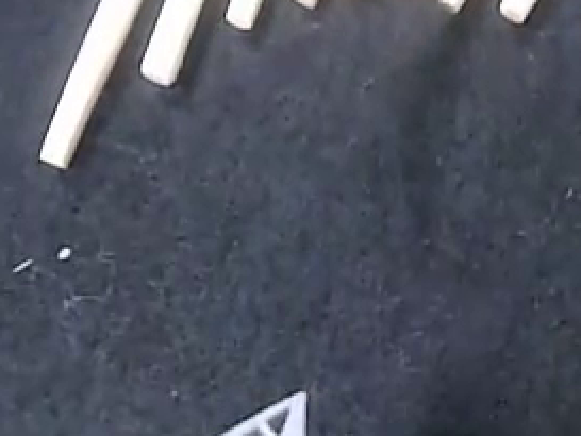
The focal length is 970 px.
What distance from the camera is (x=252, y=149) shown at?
15.8 cm

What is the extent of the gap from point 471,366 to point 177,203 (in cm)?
5.4

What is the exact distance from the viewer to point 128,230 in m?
0.159

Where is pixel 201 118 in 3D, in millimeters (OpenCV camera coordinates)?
(-14, -16, 161)

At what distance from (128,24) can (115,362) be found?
0.056m

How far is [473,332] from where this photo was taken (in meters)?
0.144

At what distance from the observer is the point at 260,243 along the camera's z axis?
0.154m

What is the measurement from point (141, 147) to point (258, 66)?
2.3 cm

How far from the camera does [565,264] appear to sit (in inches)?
5.64

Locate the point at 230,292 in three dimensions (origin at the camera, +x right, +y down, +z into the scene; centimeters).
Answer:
(-0.9, 1.2, 15.3)

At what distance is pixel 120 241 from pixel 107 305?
1.1 cm

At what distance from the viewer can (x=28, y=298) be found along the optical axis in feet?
0.523

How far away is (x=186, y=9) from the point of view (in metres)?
0.163

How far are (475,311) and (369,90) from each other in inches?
1.56

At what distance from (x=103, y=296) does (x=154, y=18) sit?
0.047 m

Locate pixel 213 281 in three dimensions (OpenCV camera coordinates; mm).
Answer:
(-12, 10, 154)

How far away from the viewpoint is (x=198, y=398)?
15.0 centimetres

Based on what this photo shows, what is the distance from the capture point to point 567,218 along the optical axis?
0.145 meters
